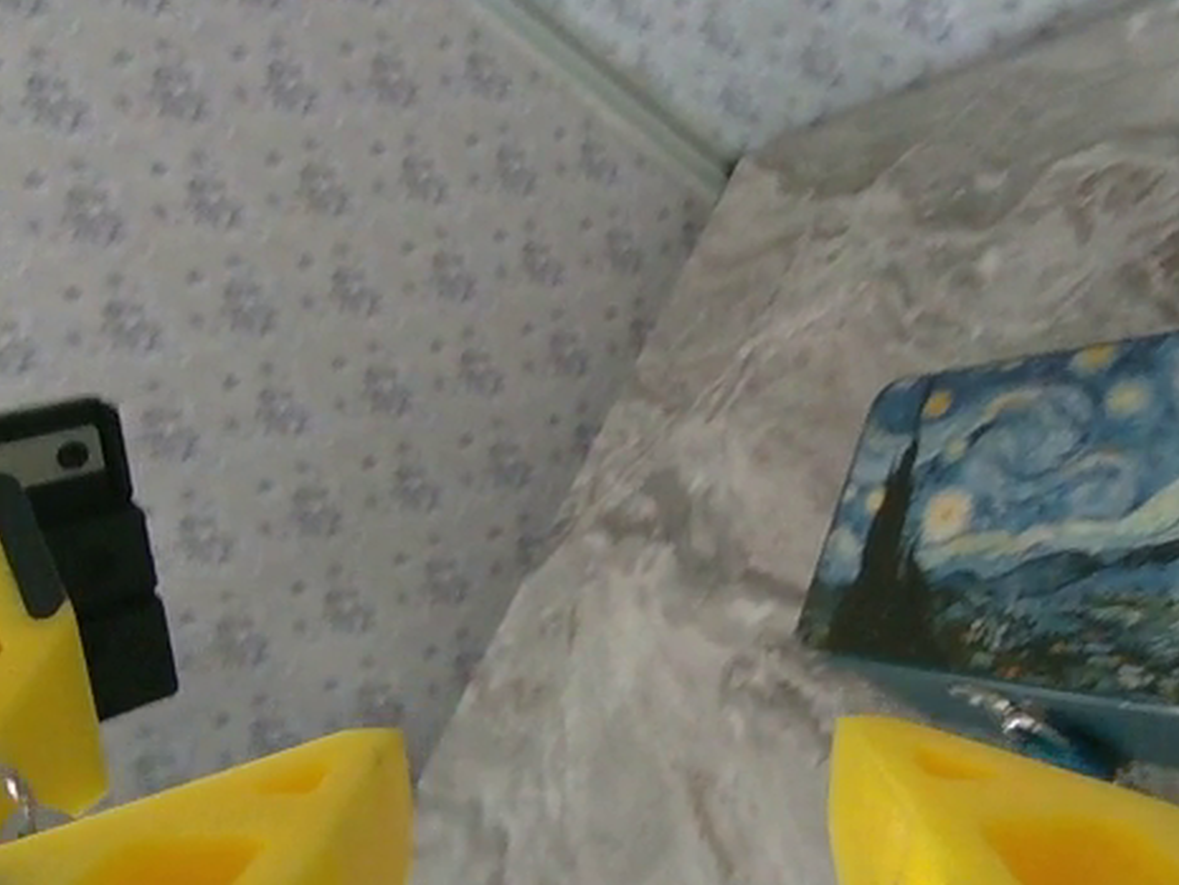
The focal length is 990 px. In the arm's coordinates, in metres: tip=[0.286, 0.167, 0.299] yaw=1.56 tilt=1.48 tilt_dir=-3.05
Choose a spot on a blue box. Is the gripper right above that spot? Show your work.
Blue box: pixel (1076, 521)
Spot straight below the gripper: below the image
Error right in the image ≈ -0.001 m
Error up in the image ≈ 0.186 m
Image right, in the arm's axes = (cos(yaw), sin(yaw)) = (cos(1.56), sin(1.56)) = (0.011, 1.000)
Image up, in the arm's axes = (-sin(yaw), cos(yaw)) = (-1.000, 0.011)
Move = error right × image right + error up × image up = -0.001 × (0.011, 1.000) + 0.186 × (-1.000, 0.011) = (-0.186, 0.001) m
Target = tip + move = (0.286, 0.167) + (-0.186, 0.001) = (0.100, 0.168) m
Length of the move = √((-0.186)² + 0.001²) = 0.186 m
Lined up (within 0.02 m)? 0.186 ≥ 0.02, so no
